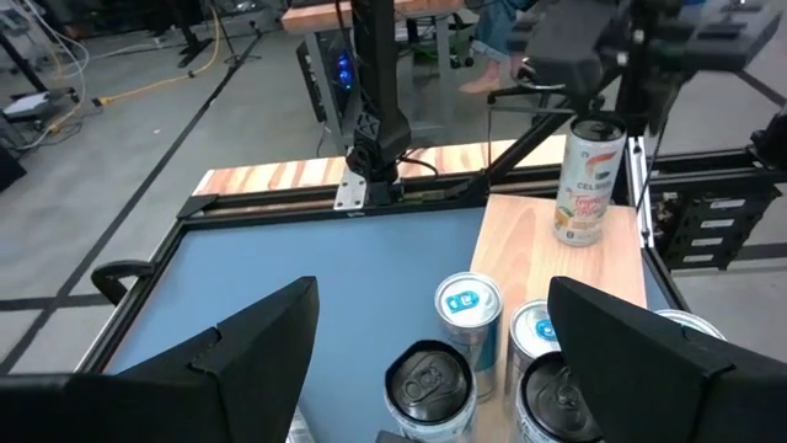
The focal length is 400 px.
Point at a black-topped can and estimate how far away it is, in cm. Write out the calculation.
Pixel: (431, 380)
Edges: (385, 391), (475, 391)
Size in pixels = 475 - 385 = 90 px
True size: about 5.4 cm
Depth = focal length * true size / size in pixels = 400 * 5.4 / 90 = 24.0 cm
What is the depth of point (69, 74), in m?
3.973
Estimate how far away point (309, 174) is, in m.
0.809
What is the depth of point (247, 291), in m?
0.597
